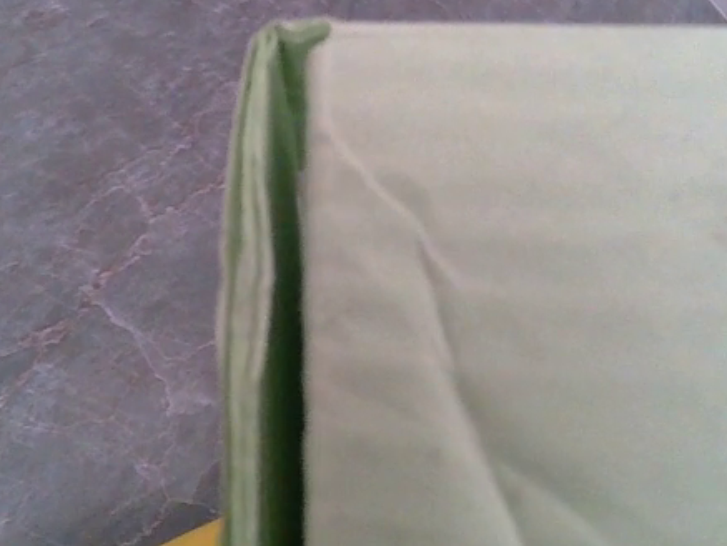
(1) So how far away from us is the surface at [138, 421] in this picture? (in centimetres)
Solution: 17.6 cm
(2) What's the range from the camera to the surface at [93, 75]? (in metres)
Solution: 0.217 m
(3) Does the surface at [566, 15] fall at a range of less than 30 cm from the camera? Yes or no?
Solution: No
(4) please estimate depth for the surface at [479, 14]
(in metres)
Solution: 0.344 m
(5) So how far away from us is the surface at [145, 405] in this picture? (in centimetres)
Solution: 17.9 cm
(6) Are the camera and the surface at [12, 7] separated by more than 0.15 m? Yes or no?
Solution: Yes
